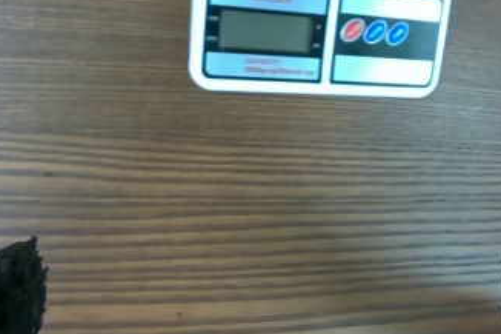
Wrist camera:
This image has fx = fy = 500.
Prompt: Would you say the button @ (375, 30) is left or right of the gripper?
Response: right

Prompt: how far ahead along the gripper direction is the button @ (375, 30)
[mm] A rough figure will do.
Response: roughly 205 mm

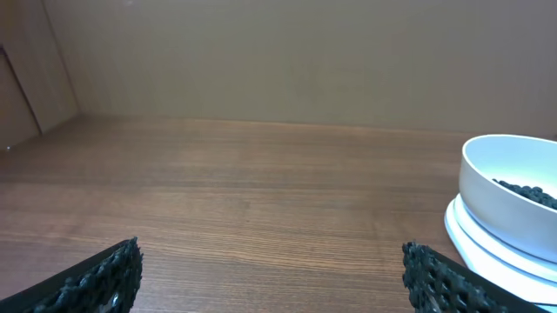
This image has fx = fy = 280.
Prompt: Would you say the white scale @ (517, 270) is left or right of the gripper?
Response: right

Prompt: how far ahead along the gripper direction is the white scale @ (517, 270)
[mm] A rough figure will do.
Response: roughly 120 mm

